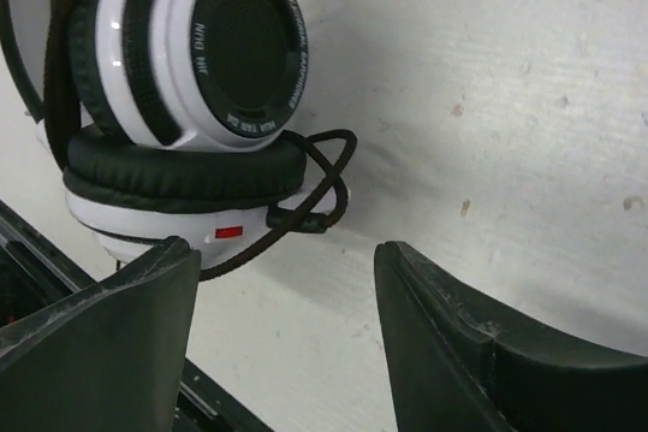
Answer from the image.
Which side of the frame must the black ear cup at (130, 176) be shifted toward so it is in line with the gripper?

right

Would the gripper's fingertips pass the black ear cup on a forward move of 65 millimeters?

yes

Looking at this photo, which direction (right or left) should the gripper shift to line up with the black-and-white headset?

left

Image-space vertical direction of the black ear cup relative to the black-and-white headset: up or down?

down

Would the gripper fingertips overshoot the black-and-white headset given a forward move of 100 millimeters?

yes

